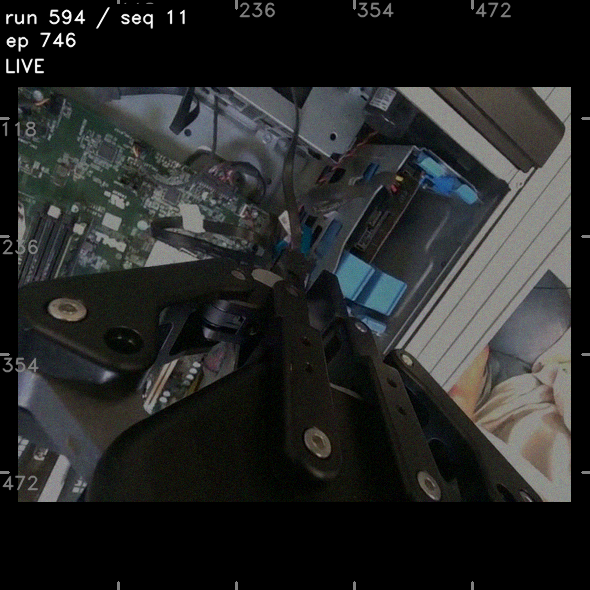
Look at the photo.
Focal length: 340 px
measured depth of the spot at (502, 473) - 8 cm
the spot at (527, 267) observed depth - 46 cm
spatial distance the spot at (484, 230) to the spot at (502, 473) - 17 cm
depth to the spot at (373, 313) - 24 cm
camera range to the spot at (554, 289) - 71 cm
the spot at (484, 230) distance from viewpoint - 22 cm
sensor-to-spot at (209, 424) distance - 7 cm
